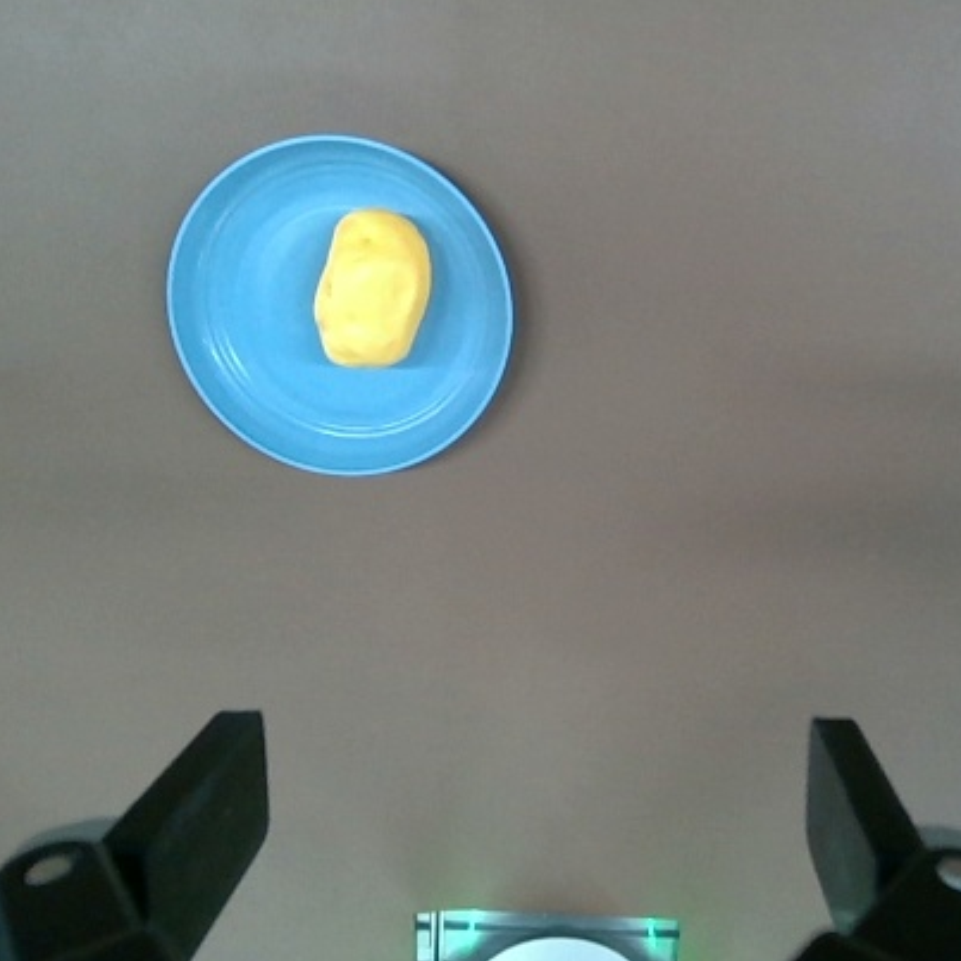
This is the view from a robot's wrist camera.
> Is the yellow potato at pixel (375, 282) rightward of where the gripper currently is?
No.
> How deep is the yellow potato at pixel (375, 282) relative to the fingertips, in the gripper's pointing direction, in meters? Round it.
0.35 m.
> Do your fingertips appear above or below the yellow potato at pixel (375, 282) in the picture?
Below.
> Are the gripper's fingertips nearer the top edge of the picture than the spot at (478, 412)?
No.
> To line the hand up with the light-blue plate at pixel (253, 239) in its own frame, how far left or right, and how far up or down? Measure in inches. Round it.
Left by 8 in, up by 4 in.
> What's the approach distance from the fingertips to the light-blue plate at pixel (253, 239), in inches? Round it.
15 in.
